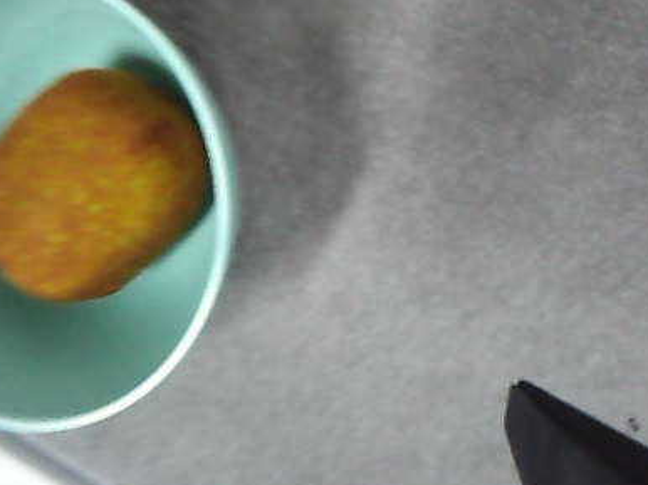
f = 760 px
1. Need depth of the orange-brown fruit from the camera. Reply in plain English.
From the viewpoint of this photo, the orange-brown fruit is 0.196 m away.
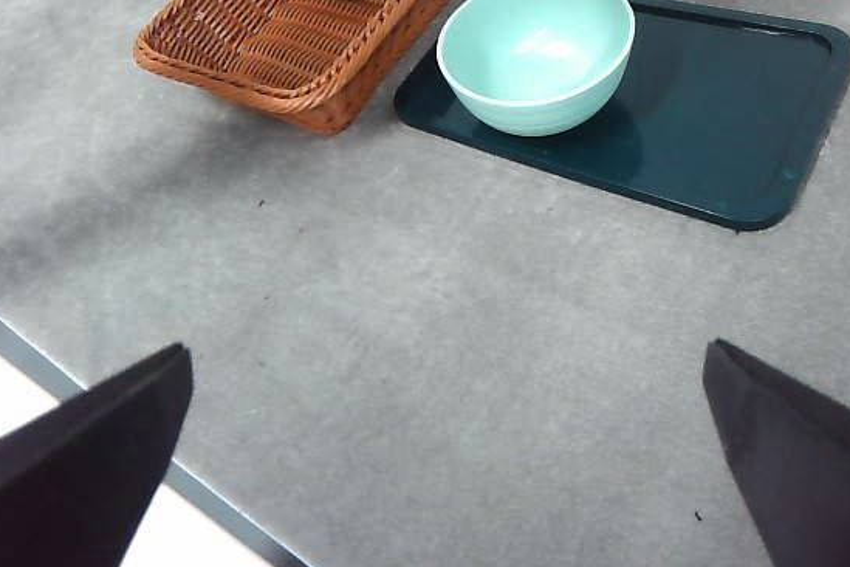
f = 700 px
2. Need depth of the plate at (737, 123) from the camera. Reply in plain English.
From the viewpoint of this photo, the plate at (737, 123) is 0.415 m away.
